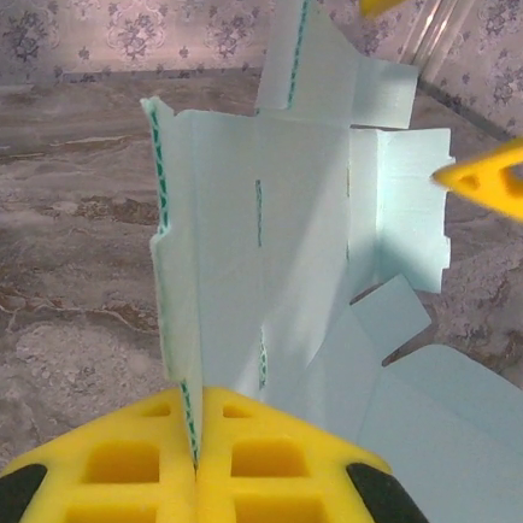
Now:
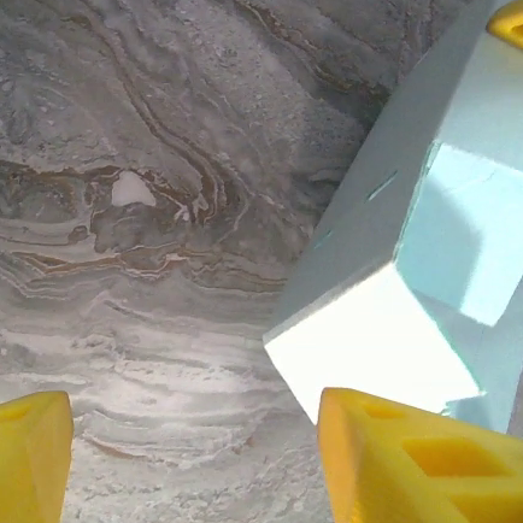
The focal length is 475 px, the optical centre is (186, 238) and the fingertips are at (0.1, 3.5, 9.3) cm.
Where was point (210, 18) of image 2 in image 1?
[58, 343]
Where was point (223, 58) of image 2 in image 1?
[77, 382]
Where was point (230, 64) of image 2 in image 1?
[88, 385]
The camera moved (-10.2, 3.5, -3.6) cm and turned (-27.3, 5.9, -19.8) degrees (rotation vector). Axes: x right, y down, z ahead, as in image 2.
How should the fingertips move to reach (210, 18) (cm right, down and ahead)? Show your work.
In image 1: (58, 343)
Lens distortion: small
Without the rotation = (58, 343) rotated by (27.3, -5.9, 19.8) degrees = (9, 53)
Shift in x = 9 - 210 = -201 px
Pixels from centre = 9 - 186 = -177 px
Depth = (focal length · move right - pixels from centre · move ahead) / shift = (475 · (-10.2) - (-177) · (-3.6)) / (-201) = (-4845 - 637.2) / (-201) = -5482.2 / (-201) = 27.3 cm
Right of the camera = (x - centre x) · depth / focal length = (210 - 186) · 27.3 / 475 = 1.4 cm
Down from the camera = (y - centre y) · depth / focal length = (18 - 238) · 27.3 / 475 = -12.6 cm
From the fingertips = (right, down, depth) - fingertips = (1.4, -12.6, 27.3) - (0.1, 3.5, 9.3) = (1.3, -16.1, 18.0) cm
Is that point where the fingertips would close? no
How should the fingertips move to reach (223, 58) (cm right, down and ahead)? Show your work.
In image 1: (77, 382)
Lens distortion: small
Without the rotation = (77, 382) rotated by (27.3, -5.9, 19.8) degrees = (21, 100)
Shift in x = 21 - 223 = -202 px
Pixels from centre = 21 - 186 = -165 px
Depth = (focal length · move right - pixels from centre · move ahead) / shift = (475 · (-10.2) - (-165) · (-3.6)) / (-202) = (-4845 - 594) / (-202) = -5439 / (-202) = 26.9 cm
Right of the camera = (x - centre x) · depth / focal length = (223 - 186) · 26.9 / 475 = 2.1 cm
Down from the camera = (y - centre y) · depth / focal length = (58 - 238) · 26.9 / 475 = -10.2 cm
From the fingertips = (right, down, depth) - fingertips = (2.1, -10.2, 26.9) - (0.1, 3.5, 9.3) = (2.0, -13.7, 17.6) cm
Is that point where the fingertips would close? no
